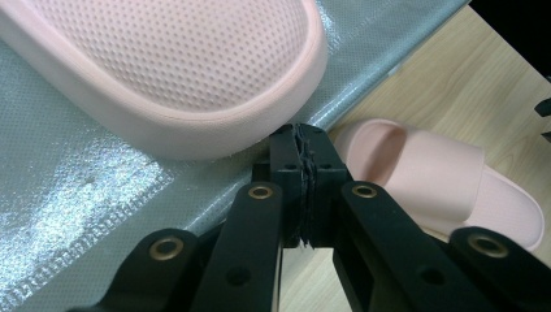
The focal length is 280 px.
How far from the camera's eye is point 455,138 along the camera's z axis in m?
0.358

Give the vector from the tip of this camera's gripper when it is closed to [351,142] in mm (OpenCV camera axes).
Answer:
(74, -10, 186)

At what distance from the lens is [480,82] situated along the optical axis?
0.387 m

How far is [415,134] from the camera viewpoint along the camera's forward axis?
28.8cm

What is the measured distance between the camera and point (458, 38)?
0.399 metres

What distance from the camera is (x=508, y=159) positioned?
36.3 centimetres

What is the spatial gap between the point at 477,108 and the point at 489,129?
3.1 centimetres

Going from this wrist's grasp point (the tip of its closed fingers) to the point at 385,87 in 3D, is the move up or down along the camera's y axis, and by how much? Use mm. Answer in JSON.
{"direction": "up", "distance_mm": 83}

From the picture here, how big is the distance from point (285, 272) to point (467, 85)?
344mm

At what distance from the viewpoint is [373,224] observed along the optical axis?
0.064m

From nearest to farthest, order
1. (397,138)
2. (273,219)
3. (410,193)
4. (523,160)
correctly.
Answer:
(273,219) → (410,193) → (397,138) → (523,160)

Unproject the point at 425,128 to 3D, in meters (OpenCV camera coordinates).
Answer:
(0.189, -0.036, 0.354)

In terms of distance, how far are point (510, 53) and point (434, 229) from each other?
301 mm

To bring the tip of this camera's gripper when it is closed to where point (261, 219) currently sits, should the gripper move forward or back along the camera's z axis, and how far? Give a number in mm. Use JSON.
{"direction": "back", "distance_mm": 41}

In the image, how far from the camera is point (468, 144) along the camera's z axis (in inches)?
11.07

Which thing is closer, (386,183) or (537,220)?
(386,183)

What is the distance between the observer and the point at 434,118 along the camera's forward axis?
0.359 meters

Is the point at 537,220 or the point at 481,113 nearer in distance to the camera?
the point at 537,220

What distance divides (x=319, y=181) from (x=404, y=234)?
1.23 inches

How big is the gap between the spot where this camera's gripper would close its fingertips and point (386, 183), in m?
0.192

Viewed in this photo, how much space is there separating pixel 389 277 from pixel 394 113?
335mm

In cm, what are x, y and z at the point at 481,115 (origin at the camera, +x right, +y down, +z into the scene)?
(27.5, -5.5, 37.3)

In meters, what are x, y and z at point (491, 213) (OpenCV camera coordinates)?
(0.237, 0.063, 0.307)

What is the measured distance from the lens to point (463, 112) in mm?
370

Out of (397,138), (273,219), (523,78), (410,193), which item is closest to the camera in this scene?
(273,219)

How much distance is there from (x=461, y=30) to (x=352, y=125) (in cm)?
25.8

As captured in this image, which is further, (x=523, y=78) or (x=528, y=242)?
(x=523, y=78)
